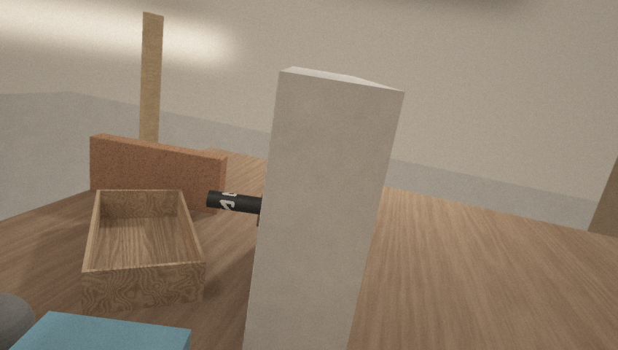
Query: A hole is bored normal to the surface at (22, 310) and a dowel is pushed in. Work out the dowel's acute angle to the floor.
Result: About 38°
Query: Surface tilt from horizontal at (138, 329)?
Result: About 0°
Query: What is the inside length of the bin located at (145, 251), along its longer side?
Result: About 14.3 cm
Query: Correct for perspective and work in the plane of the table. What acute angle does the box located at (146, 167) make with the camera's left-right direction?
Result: About 5°
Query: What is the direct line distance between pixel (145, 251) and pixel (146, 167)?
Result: About 12.8 cm
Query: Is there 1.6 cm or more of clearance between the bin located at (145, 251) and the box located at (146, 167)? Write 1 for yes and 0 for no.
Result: 1
